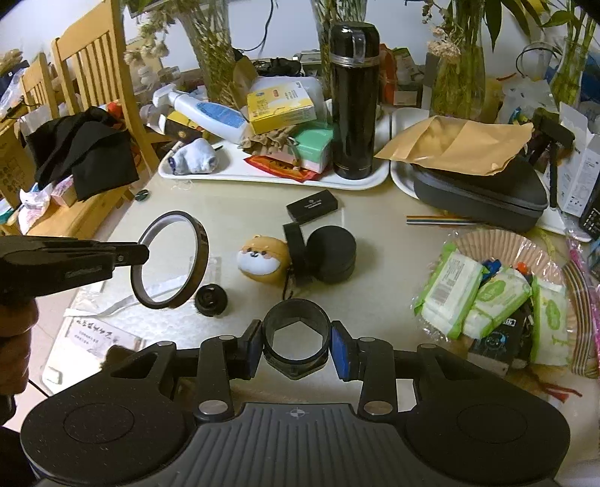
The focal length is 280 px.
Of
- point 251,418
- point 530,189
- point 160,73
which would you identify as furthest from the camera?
point 160,73

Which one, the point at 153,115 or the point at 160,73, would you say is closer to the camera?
the point at 153,115

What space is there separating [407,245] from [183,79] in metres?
1.056

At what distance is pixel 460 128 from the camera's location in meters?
0.292

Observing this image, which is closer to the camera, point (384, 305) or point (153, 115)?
point (384, 305)

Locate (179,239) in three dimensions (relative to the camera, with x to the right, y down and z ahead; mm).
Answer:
(-176, -30, 398)

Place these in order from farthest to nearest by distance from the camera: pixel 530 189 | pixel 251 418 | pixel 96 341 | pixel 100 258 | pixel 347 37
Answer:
pixel 96 341 → pixel 530 189 → pixel 347 37 → pixel 100 258 → pixel 251 418

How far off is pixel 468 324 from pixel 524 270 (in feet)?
0.452

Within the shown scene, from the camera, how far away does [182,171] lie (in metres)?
0.449

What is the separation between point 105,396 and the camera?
0.048m

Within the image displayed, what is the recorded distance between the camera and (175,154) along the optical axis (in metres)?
0.447

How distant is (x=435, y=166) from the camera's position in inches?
10.93

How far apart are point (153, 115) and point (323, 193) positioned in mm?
403

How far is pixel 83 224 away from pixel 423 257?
2.325 feet

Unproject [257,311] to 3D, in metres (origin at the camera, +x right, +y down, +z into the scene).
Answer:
(-0.045, 0.060, 0.322)

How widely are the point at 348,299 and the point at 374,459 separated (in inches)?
11.06

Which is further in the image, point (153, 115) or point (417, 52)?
point (417, 52)

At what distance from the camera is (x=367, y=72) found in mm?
277

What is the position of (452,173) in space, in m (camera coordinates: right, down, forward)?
(0.195, -0.109, 0.301)

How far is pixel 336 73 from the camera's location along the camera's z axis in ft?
0.963

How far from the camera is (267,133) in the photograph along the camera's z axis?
0.391 meters

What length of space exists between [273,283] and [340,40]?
11.81 inches

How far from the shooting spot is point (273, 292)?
334 mm
